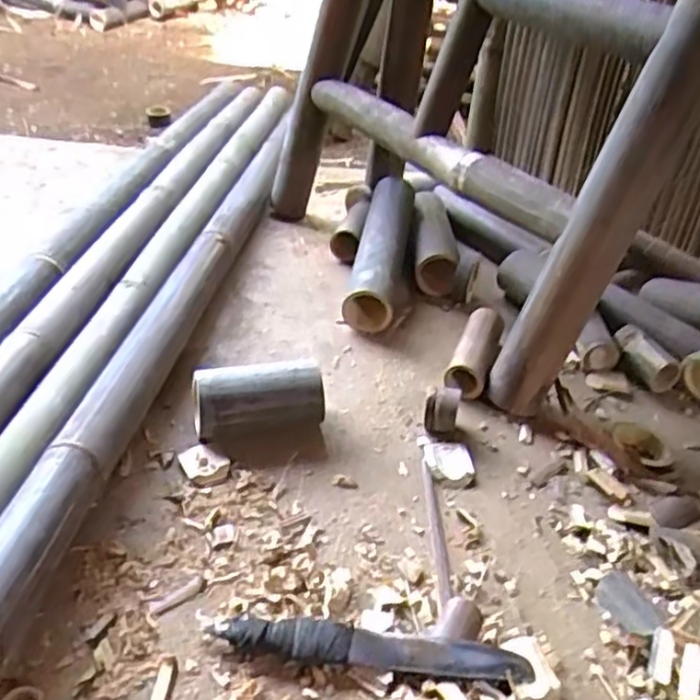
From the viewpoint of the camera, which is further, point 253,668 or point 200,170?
point 200,170

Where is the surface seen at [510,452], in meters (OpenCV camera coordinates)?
(0.188, 0.120, 0.837)

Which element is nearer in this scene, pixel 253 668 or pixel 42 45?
pixel 253 668

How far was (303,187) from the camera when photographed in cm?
122.9

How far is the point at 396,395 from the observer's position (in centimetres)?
89.7

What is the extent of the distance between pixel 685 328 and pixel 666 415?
13.9 cm

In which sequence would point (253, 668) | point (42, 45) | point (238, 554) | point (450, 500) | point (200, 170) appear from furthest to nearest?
point (42, 45), point (200, 170), point (450, 500), point (238, 554), point (253, 668)

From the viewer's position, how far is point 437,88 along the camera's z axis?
3.097 ft

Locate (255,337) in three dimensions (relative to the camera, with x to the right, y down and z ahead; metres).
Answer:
(-0.130, -0.018, 0.972)

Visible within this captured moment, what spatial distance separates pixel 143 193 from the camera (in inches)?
45.97

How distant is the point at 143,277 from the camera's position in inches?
37.73

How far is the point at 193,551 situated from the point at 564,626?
0.354 meters

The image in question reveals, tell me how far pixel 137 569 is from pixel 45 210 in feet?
2.464

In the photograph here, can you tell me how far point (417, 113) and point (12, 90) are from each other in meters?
1.622

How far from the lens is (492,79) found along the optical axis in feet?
4.144

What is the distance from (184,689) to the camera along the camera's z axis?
0.577 meters

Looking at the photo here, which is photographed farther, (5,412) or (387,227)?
(387,227)

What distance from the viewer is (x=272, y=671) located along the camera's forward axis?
23.43 inches

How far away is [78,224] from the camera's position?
3.675 ft

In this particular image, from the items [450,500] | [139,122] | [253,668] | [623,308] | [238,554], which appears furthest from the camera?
[139,122]

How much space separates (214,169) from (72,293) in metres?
0.458

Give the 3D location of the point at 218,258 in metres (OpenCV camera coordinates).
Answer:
(-0.192, -0.134, 1.035)

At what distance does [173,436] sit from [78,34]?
7.015 feet
